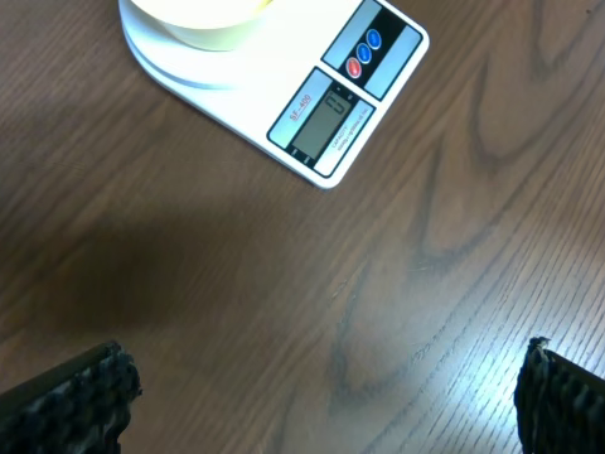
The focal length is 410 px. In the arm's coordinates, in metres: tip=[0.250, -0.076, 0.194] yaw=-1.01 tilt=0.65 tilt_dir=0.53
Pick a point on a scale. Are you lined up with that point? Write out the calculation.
Scale: at (299, 90)
Where the gripper would land if lowered straight down: (321, 330)
Gap right in the picture ≈ -0.019 m
Gap up in the picture ≈ 0.171 m
Picture right, in the arm's axes = (cos(yaw), sin(yaw)) = (cos(-1.01), sin(-1.01)) = (0.532, -0.847)
Picture up, in the arm's axes = (-sin(yaw), cos(yaw)) = (0.847, 0.532)
Move = gap right × picture right + gap up × picture up = -0.019 × (0.532, -0.847) + 0.171 × (0.847, 0.532) = (0.135, 0.107) m
New position = tip + move = (0.250, -0.076) + (0.135, 0.107) = (0.385, 0.031) m
Length of the move = √(0.135² + 0.107²) = 0.172 m
Lined up (within 0.02 m)? 0.172 ≥ 0.02, so no
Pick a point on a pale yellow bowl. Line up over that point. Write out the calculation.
Pale yellow bowl: at (213, 24)
Where the gripper would land if lowered straight down: (321, 330)
Gap right in the picture ≈ -0.066 m
Gap up in the picture ≈ 0.177 m
Picture right, in the arm's axes = (cos(yaw), sin(yaw)) = (cos(-1.01), sin(-1.01)) = (0.532, -0.847)
Picture up, in the arm's axes = (-sin(yaw), cos(yaw)) = (0.847, 0.532)
Move = gap right × picture right + gap up × picture up = -0.066 × (0.532, -0.847) + 0.177 × (0.847, 0.532) = (0.115, 0.150) m
New position = tip + move = (0.250, -0.076) + (0.115, 0.150) = (0.365, 0.074) m
Length of the move = √(0.115² + 0.150²) = 0.189 m
Lined up already (within 0.02 m)? 0.189 ≥ 0.02, so no
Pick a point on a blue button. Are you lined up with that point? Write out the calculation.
Blue button: at (372, 35)
Where the gripper would land if lowered straight down: (321, 330)
Gap right in the picture ≈ 0.036 m
Gap up in the picture ≈ 0.221 m
Picture right, in the arm's axes = (cos(yaw), sin(yaw)) = (cos(-1.01), sin(-1.01)) = (0.532, -0.847)
Picture up, in the arm's axes = (-sin(yaw), cos(yaw)) = (0.847, 0.532)
Move = gap right × picture right + gap up × picture up = 0.036 × (0.532, -0.847) + 0.221 × (0.847, 0.532) = (0.206, 0.087) m
New position = tip + move = (0.250, -0.076) + (0.206, 0.087) = (0.456, 0.011) m
Length of the move = √(0.206² + 0.087²) = 0.224 m
Lined up (within 0.02 m)? 0.224 ≥ 0.02, so no
